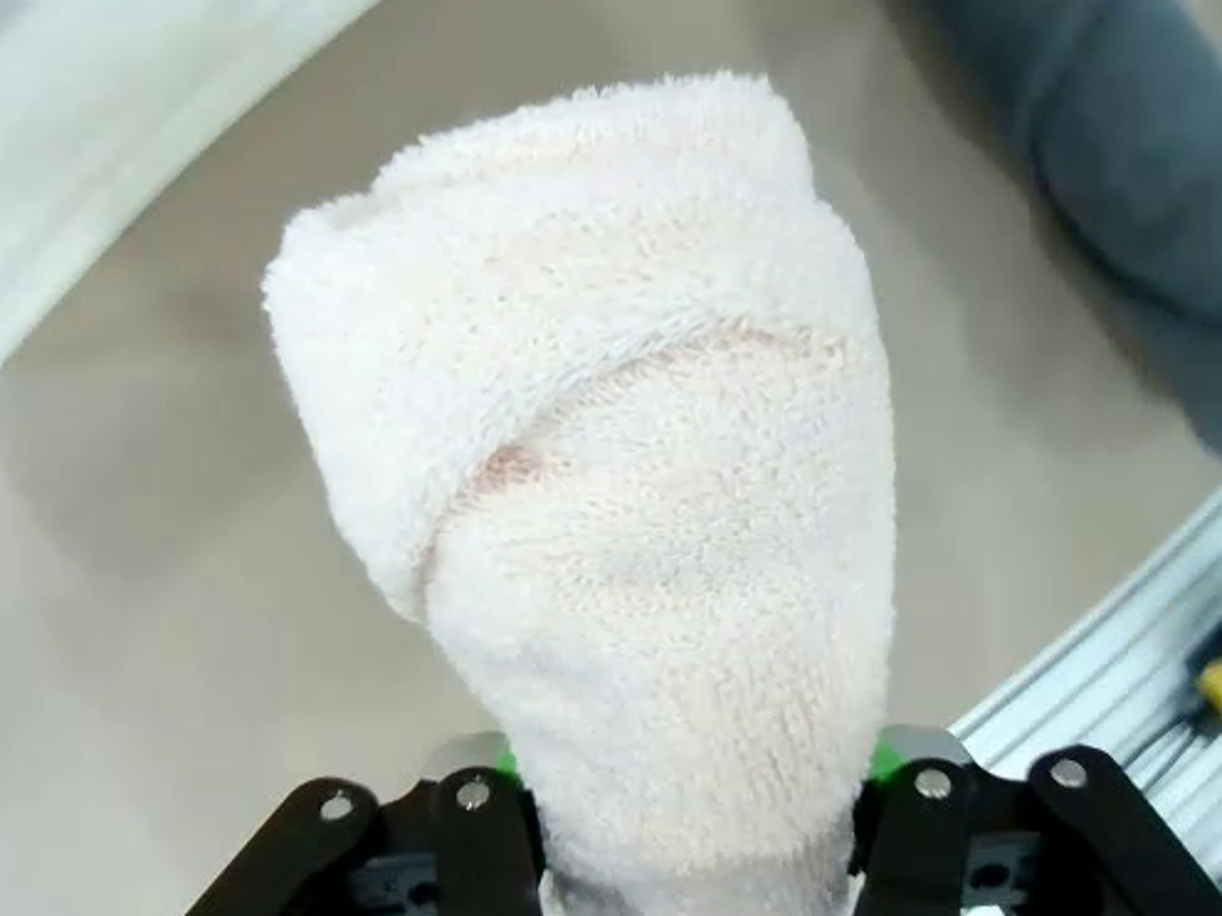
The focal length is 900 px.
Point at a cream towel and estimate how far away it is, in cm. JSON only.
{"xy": [583, 361], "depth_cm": 9.1}
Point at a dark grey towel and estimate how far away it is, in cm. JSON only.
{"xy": [1104, 90], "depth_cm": 22.3}
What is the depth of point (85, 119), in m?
0.181
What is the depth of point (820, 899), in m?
0.113
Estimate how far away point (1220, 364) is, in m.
0.241
